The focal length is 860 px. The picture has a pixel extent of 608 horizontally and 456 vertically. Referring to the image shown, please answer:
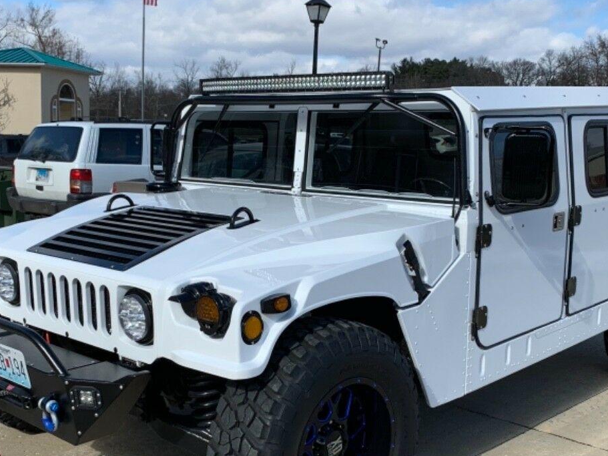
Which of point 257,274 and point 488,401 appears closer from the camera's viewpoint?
point 257,274

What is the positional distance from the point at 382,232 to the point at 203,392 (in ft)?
3.22

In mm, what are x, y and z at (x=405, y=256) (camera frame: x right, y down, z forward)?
(414, 118, 3512)

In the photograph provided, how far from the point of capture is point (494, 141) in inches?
158

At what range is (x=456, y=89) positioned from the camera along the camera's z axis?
3.96m

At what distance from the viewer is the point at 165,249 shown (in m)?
3.46

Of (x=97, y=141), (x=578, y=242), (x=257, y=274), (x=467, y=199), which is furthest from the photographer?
(x=97, y=141)

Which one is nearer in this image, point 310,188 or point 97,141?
point 310,188

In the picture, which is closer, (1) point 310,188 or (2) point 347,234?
(2) point 347,234

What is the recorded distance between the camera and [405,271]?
348 cm

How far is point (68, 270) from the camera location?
135 inches

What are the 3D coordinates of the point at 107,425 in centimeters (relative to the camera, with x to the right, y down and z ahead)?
(-73, 73, 317)

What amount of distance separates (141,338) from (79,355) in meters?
0.46

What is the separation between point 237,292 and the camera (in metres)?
2.92

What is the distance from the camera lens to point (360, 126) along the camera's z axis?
4.30 metres

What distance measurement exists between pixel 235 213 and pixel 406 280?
0.79 m

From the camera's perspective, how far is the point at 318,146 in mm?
4489

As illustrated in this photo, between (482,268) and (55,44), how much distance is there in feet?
214

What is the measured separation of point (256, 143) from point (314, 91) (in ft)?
2.08

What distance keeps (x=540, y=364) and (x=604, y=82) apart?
5695 centimetres

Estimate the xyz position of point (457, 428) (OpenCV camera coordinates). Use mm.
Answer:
(866, 1132, 4784)

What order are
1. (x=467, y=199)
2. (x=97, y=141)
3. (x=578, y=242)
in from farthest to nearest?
(x=97, y=141), (x=578, y=242), (x=467, y=199)

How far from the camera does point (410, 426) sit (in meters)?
3.46
